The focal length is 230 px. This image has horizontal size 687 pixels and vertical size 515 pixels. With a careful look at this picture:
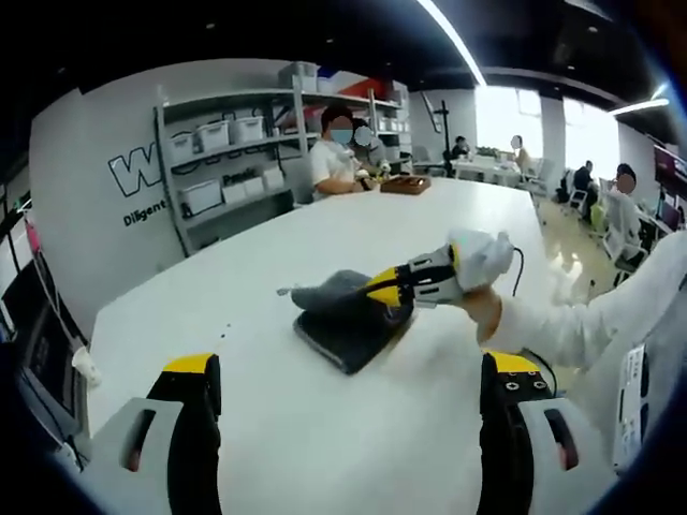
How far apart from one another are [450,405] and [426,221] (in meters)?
0.730

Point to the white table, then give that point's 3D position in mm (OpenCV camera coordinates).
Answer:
(268, 258), at (-264, 2, 725)

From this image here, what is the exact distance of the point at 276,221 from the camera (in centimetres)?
107.8

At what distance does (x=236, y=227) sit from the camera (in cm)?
254.7

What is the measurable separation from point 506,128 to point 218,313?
6509 mm

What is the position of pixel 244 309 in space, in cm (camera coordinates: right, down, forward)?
(-24.8, 12.4, 49.3)

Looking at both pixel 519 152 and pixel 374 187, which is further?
pixel 519 152

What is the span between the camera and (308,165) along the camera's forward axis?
1.476 meters

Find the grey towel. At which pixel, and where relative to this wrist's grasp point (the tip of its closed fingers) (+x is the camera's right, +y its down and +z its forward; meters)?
[341, 322], offset (-0.009, 0.070, 0.285)

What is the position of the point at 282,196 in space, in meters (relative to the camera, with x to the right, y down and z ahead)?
(-0.897, -0.831, 2.959)

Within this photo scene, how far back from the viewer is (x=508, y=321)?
0.813ft

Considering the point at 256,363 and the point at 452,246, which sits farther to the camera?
the point at 256,363

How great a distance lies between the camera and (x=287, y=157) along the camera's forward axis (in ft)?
9.424

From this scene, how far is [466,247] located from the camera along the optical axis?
0.233m

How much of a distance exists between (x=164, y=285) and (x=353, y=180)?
1.336 m

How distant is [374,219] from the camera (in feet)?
3.086

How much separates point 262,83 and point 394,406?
3453 mm

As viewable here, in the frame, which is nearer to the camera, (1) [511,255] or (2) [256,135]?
(1) [511,255]

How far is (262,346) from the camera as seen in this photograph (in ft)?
1.279
